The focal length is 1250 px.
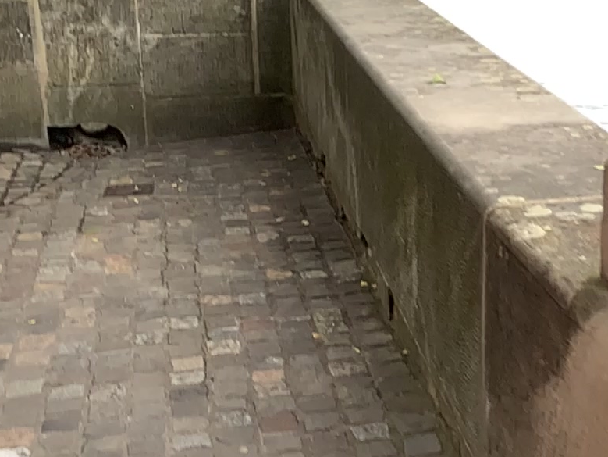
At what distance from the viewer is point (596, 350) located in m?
1.85

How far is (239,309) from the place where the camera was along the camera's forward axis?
3856 mm

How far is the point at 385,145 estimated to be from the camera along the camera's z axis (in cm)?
354

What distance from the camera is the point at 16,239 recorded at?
4686 millimetres

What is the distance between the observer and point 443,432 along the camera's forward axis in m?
2.92

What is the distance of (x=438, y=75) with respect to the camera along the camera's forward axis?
11.7 feet

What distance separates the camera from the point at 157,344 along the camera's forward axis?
3595 millimetres

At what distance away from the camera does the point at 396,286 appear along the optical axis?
138 inches

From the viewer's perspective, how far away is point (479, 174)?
2575 mm
